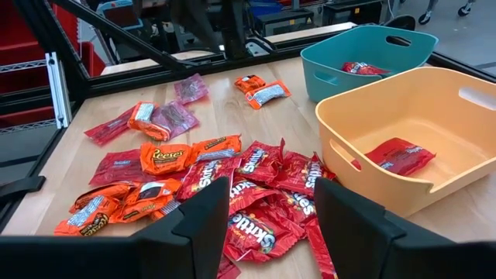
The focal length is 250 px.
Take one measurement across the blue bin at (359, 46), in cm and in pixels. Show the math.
Actual size ≈ 22.0 cm
Edge pixels: (304, 75), (424, 33)
Size in the image = √((424 − 304)² + (75 − 33)²) = 127 px
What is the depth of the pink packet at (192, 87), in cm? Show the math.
Actual size ≈ 6.4 cm
Edge pixels: (176, 95), (204, 83)
Size in the image = √((204 − 176)² + (95 − 83)²) = 30 px
Depth = focal length × actual size ÷ size in the image = 250 × 6.4 ÷ 30 = 53.3 cm
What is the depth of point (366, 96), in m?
0.319
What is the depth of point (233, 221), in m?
0.257
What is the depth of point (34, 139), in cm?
203.1
